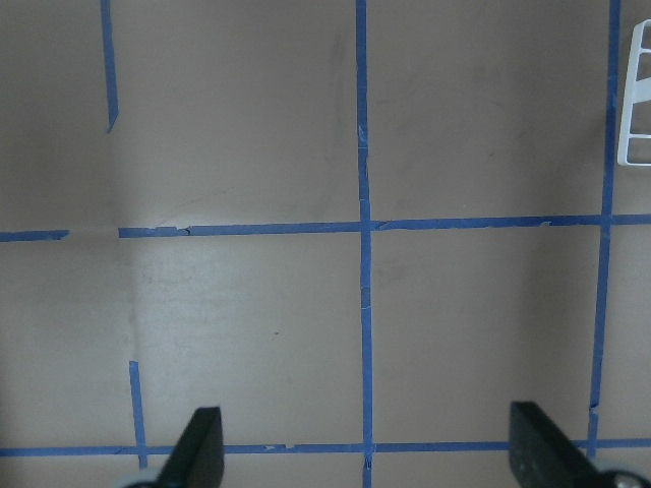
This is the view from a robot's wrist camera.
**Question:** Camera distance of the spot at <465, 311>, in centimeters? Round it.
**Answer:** 49

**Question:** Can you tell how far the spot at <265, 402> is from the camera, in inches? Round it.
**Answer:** 20

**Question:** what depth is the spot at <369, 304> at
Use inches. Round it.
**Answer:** 19

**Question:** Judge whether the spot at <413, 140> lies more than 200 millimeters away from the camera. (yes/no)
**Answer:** yes

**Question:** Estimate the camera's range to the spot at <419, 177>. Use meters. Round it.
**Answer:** 0.47

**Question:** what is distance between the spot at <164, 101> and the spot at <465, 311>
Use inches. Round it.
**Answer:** 14

